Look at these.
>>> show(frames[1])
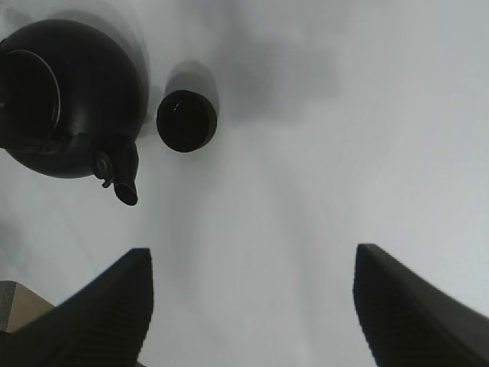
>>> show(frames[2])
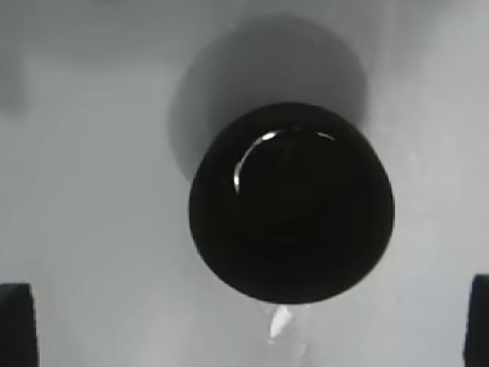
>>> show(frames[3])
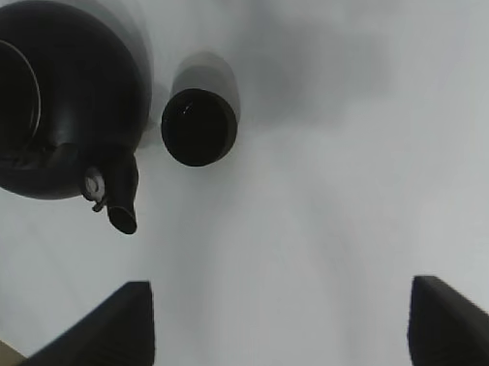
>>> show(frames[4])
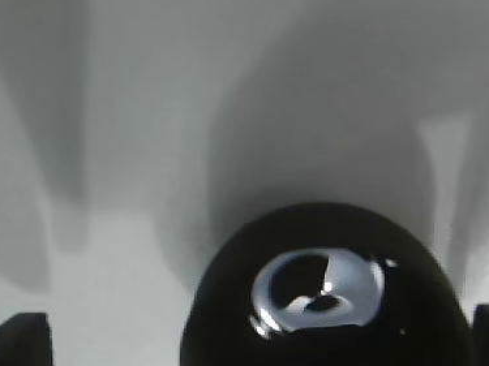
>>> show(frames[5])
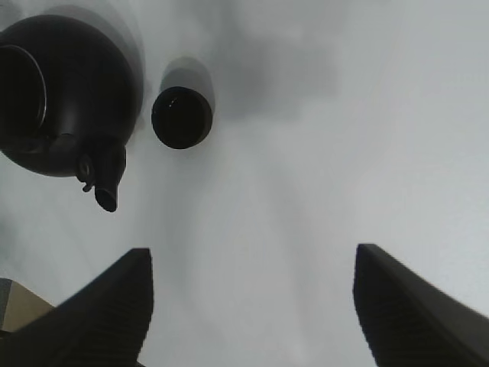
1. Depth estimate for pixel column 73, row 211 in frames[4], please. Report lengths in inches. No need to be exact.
6 inches.
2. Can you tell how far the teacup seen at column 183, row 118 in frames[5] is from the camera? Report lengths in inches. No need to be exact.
13 inches.
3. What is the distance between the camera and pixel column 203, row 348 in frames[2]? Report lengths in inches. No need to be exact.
9 inches.
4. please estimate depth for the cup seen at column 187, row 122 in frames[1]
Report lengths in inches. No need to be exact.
13 inches.
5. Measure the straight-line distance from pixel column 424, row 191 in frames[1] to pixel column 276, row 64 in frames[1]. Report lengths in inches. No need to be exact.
6 inches.
